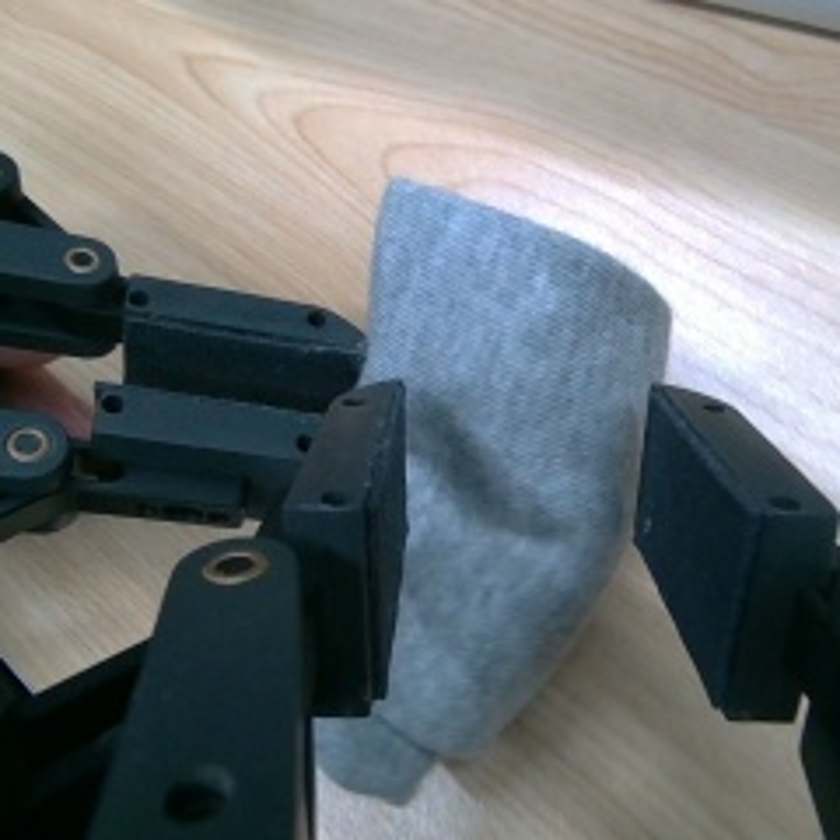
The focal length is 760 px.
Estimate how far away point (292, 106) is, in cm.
19.4
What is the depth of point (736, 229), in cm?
15.2
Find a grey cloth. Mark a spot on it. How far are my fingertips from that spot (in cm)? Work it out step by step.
Where the fingertips would meet: at (520, 463), depth: about 11.2 cm
Grey cloth: at (516, 323), depth: about 9.0 cm
Ahead = object depth - fingertip depth = 9.0 - 11.2 = -2.2 cm
Right of the fingertips: about -0.2 cm
Down from the fingertips: about -1.8 cm
Distance = sqrt(ahead^2 + right^2 + down^2) = sqrt((-2.2)^2 + (-0.2)^2 + (-1.8)^2) = 2.8 cm
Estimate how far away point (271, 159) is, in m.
0.189
